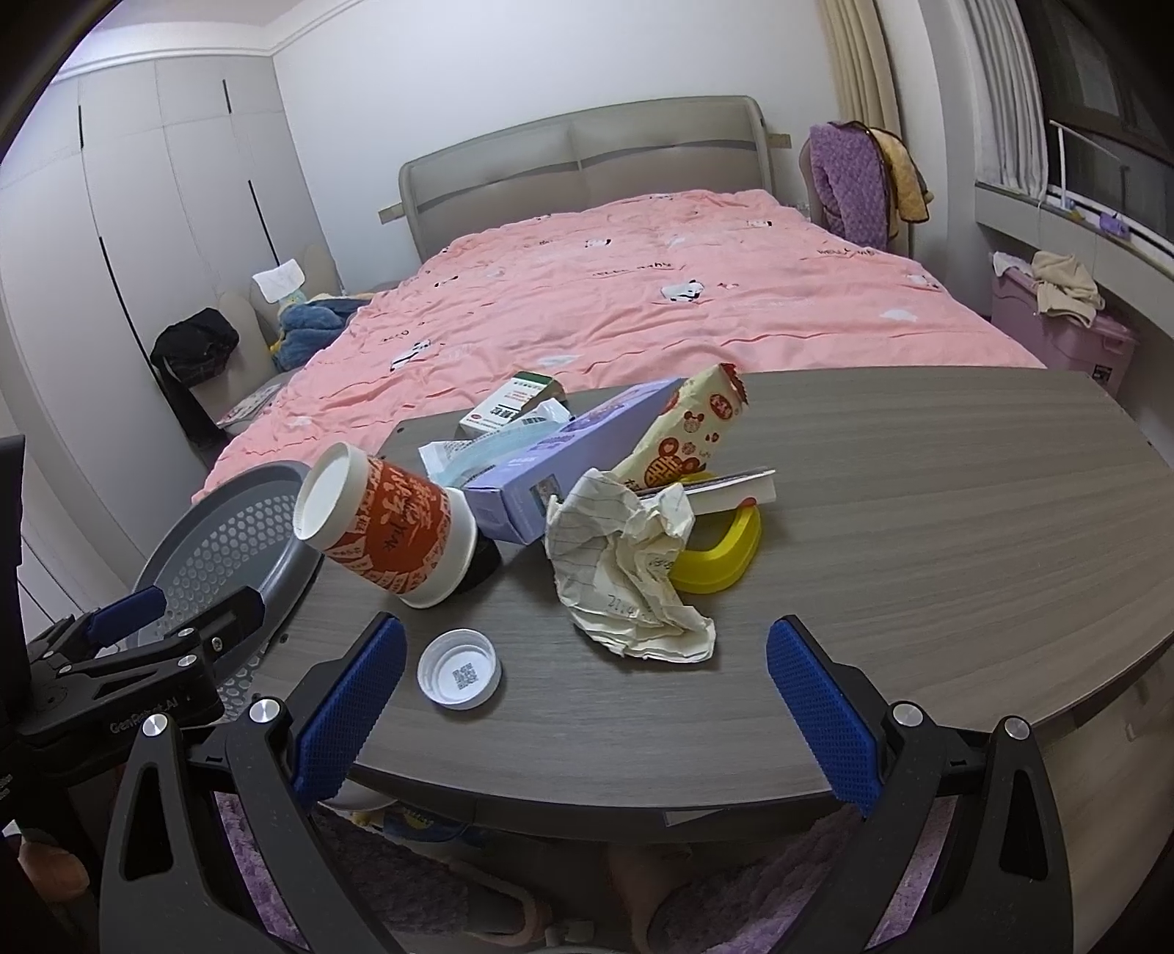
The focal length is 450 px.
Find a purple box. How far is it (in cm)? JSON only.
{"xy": [558, 459], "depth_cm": 22.3}
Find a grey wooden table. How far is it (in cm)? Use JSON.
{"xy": [918, 558], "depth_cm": 18.8}
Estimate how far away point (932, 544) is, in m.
0.191
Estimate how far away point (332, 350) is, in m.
1.136
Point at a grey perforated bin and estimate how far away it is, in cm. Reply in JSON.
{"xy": [221, 544], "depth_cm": 37.5}
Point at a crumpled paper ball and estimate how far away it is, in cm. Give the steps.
Location: (628, 580)
Edges: (555, 582), (676, 559)
Span in pixels = √((676 − 555)² + (582 − 559)²) = 123 px
Actual span ≈ 5.5 cm
Depth = focal length × actual span / span in pixels = 450 × 5.5 / 123 = 20.1 cm
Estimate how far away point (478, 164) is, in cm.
178.6
